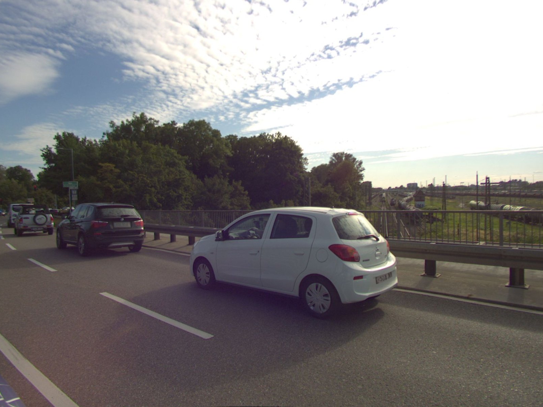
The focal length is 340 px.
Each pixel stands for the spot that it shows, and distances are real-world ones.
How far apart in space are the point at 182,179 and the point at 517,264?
36.0 metres

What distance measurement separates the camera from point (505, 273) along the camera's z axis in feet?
21.0

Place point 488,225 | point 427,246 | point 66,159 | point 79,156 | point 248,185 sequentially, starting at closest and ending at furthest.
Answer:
1. point 427,246
2. point 488,225
3. point 79,156
4. point 66,159
5. point 248,185

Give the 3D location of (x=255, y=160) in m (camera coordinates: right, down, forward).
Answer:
(-3.48, -8.97, 71.95)

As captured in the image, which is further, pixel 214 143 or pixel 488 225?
pixel 214 143

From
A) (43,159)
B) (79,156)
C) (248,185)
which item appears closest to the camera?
(79,156)

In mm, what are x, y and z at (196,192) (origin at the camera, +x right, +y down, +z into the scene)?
(-10211, -1501, 45327)

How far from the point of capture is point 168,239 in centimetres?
1399

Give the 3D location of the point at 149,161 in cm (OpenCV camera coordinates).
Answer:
(-1608, -531, 4357)

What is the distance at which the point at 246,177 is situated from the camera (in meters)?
70.6

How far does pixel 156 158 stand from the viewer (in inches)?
1924

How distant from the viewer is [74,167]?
42.2 m

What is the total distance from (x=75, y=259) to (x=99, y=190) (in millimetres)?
31987

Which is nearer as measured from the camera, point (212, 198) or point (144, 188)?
point (144, 188)

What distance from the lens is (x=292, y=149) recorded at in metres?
68.2

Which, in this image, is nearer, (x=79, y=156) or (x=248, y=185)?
(x=79, y=156)

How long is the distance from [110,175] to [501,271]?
41236 millimetres

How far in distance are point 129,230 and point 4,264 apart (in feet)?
10.8

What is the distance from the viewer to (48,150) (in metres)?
54.0

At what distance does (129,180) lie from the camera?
124ft

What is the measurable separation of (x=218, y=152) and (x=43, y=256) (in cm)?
4993

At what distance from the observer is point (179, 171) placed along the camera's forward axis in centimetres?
4425

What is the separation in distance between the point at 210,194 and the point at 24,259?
3675 cm
